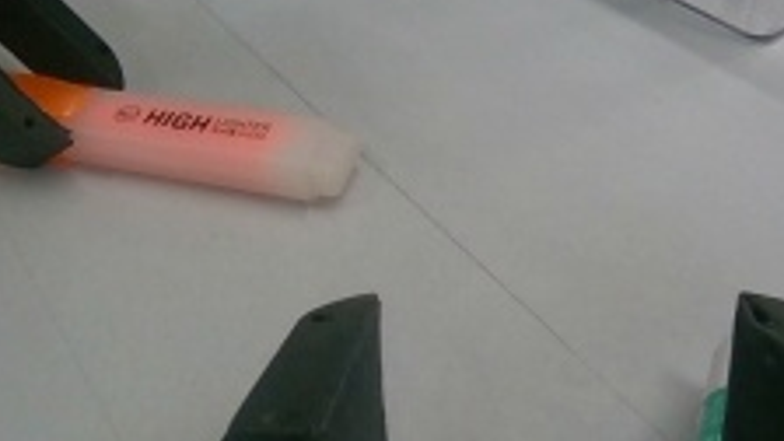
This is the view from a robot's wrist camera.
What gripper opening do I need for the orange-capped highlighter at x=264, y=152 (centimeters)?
2.1 cm

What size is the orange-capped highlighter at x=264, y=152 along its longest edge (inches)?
3.4 in

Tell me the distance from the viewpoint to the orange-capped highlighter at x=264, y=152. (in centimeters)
20.5 cm

